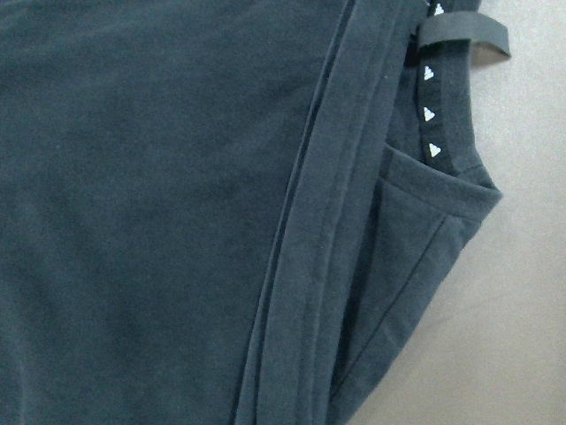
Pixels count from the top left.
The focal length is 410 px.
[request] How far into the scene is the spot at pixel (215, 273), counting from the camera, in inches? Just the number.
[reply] 6.9
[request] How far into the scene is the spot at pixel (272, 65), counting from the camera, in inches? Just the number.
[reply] 7.7
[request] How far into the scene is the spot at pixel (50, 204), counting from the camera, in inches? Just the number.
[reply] 7.1
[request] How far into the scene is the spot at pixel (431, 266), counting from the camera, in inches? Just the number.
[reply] 6.7
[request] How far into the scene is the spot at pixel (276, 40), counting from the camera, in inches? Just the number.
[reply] 7.8
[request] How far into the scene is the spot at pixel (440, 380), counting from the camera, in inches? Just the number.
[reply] 6.9
